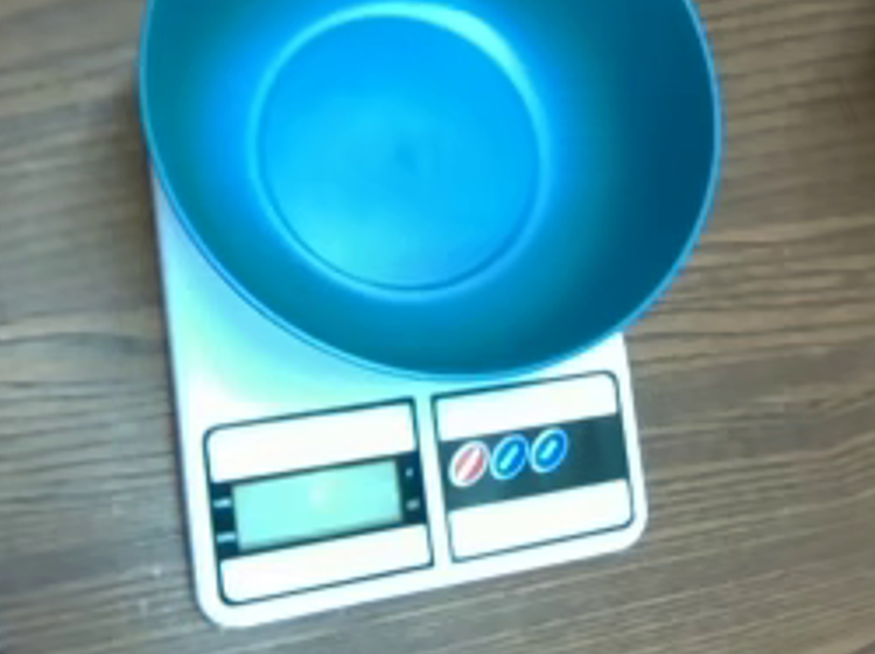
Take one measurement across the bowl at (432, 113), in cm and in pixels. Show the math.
Real span ≈ 16.6 cm
Edge pixels: (141, 97), (715, 97)
Span in pixels = 715 - 141 = 574 px
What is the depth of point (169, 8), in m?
0.303
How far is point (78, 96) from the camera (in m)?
0.381
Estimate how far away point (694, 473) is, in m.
0.426
